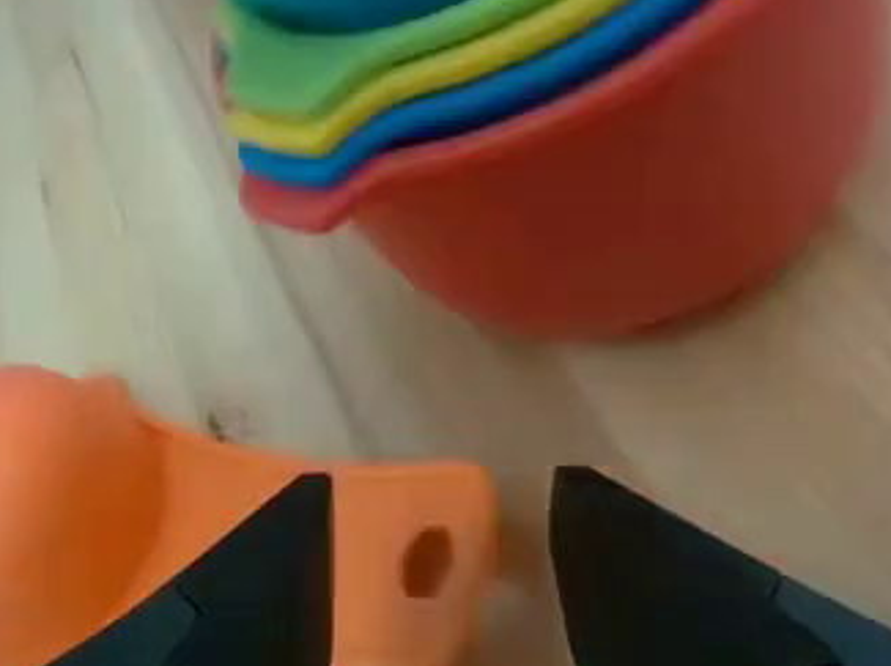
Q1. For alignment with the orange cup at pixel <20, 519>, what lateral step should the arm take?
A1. left: 6.5 centimetres

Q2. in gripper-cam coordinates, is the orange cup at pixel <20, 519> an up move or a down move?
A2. down

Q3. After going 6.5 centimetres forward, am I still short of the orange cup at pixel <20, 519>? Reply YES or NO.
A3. NO

